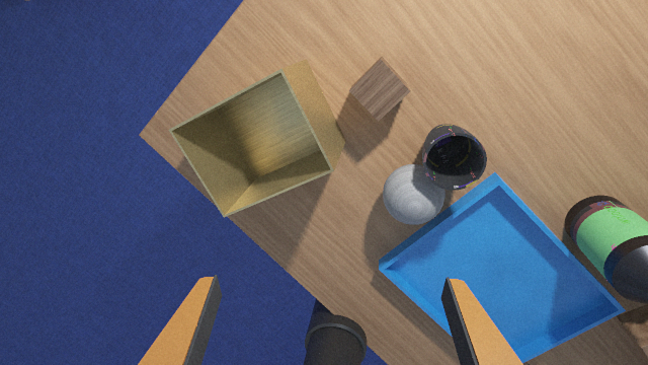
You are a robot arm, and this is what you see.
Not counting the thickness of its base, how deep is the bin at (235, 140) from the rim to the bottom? 100 mm.
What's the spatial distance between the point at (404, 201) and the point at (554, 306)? 265 mm.
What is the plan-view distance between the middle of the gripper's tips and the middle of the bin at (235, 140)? 112 mm.
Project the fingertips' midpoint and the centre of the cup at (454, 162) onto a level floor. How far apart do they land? 92 mm.
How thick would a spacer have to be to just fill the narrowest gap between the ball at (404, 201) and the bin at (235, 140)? 60 mm.
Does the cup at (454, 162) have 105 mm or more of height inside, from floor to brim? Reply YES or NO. NO.
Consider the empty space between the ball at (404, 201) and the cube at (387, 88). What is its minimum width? 59 mm.
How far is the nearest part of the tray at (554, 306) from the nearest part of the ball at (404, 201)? 21 mm.
